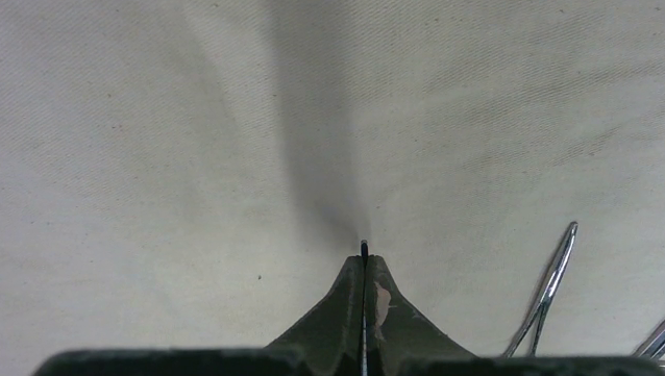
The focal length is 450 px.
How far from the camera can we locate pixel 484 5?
106mm

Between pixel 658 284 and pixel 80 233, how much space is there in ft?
0.720

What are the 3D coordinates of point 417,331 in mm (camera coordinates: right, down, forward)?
(16, 27, 81)

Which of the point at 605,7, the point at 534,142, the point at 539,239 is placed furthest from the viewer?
the point at 539,239

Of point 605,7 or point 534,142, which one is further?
point 534,142

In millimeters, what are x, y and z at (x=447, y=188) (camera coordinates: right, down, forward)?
(37, 0, 142)

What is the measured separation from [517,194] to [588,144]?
26 millimetres

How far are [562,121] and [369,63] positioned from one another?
5.8 centimetres

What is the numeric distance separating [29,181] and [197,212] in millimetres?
50

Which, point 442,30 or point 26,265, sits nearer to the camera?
point 442,30

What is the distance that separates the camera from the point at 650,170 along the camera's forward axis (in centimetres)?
13.4

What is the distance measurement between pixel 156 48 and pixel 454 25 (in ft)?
0.243

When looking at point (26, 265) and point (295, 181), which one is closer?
point (295, 181)

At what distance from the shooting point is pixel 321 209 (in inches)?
5.90

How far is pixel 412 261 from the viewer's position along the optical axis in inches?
6.49

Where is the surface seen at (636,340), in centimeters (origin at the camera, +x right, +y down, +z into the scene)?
(14.3, 7.2, 19.7)

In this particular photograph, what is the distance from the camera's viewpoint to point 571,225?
0.150 metres

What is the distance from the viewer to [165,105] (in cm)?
12.7

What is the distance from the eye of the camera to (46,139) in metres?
0.136

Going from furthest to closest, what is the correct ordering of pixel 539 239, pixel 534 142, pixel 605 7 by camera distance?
pixel 539 239 > pixel 534 142 > pixel 605 7

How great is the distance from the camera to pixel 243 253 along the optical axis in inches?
6.49

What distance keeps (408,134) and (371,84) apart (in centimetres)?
1.9

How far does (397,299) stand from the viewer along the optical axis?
100 millimetres
